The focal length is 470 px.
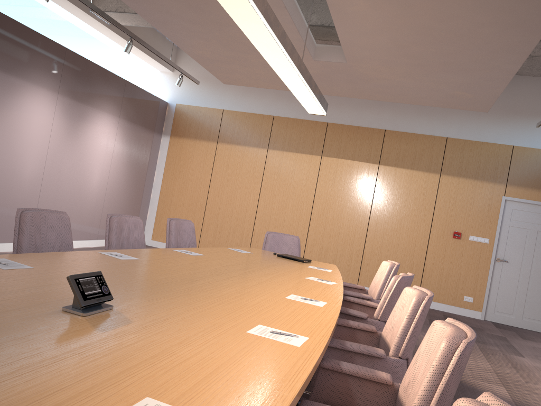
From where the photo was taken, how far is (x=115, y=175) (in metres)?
8.59

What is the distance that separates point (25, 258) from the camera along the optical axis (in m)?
2.60

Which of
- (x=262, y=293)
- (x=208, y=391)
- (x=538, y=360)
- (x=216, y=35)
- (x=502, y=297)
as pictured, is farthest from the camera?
(x=502, y=297)

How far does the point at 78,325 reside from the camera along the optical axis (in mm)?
1637

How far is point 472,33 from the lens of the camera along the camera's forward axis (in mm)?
4140

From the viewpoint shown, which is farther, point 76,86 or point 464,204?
point 464,204

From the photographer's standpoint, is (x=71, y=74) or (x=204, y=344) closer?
(x=204, y=344)

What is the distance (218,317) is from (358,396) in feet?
2.41

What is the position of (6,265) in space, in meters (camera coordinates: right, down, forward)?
(-1.33, 0.31, 2.36)

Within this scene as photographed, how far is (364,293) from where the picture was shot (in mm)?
4912

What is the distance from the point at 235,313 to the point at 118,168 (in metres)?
7.02

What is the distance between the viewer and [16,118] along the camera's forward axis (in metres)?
6.28

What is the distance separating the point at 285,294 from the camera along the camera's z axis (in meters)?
2.94

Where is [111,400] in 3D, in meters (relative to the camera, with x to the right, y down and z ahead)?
(-0.38, 0.48, 1.13)

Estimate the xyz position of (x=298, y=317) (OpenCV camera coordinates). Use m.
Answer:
(0.14, 0.58, 2.38)

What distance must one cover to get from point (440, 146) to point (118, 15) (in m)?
5.81

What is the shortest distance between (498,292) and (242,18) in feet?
23.2

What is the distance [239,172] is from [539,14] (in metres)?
6.43

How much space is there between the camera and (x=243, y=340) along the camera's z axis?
1820mm

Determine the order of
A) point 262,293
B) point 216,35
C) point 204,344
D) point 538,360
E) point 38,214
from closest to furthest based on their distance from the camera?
point 204,344 → point 262,293 → point 38,214 → point 216,35 → point 538,360

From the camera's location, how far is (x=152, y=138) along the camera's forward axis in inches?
377

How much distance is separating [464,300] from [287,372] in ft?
24.4

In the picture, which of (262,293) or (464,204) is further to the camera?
(464,204)
